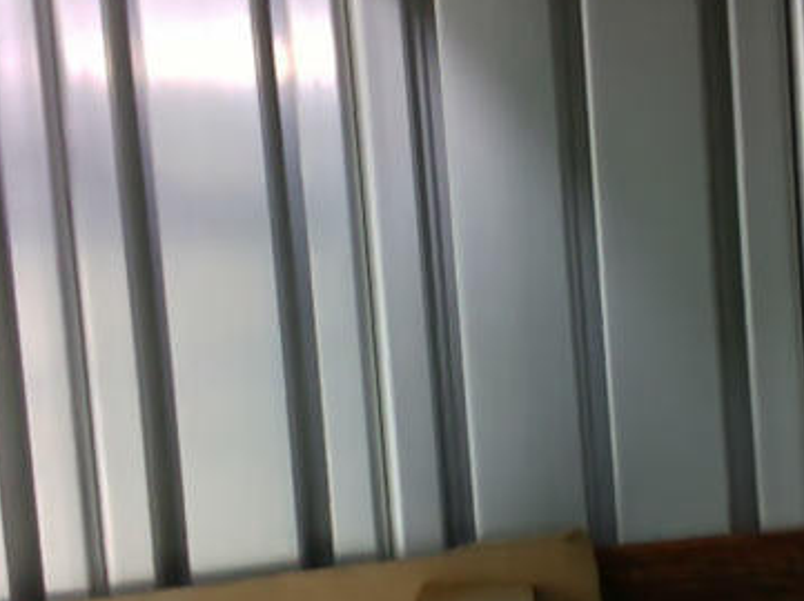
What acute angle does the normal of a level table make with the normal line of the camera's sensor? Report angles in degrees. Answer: 4°
